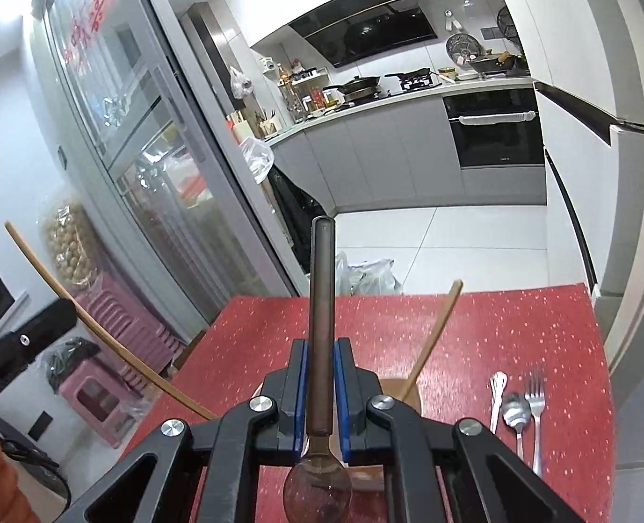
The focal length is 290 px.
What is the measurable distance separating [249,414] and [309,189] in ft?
7.41

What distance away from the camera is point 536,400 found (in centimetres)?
23.2

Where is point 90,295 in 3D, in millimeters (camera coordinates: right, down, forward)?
(-1147, 152, 1082)

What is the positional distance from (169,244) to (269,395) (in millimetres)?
1084

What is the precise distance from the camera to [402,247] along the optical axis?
1.63m

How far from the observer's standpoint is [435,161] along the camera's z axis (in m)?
1.64

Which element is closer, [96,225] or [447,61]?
[96,225]

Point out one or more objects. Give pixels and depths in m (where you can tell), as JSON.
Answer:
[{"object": "holder", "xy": [413, 399]}, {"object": "metal spoon", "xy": [518, 415], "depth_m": 0.228}, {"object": "dark translucent spoon", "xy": [322, 294], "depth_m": 0.133}]

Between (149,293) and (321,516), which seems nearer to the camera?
(321,516)

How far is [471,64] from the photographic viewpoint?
1259 mm

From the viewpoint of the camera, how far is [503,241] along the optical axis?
130.5 cm

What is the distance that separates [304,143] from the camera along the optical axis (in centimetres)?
206.5

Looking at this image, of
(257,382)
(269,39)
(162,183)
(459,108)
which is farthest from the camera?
(269,39)

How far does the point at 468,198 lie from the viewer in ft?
5.46

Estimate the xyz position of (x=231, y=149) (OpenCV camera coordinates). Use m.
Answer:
(-0.171, -0.215, 0.503)

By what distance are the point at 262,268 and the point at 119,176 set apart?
657 mm

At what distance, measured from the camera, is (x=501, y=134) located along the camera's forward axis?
1288 mm

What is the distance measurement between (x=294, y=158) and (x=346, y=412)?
2.22m
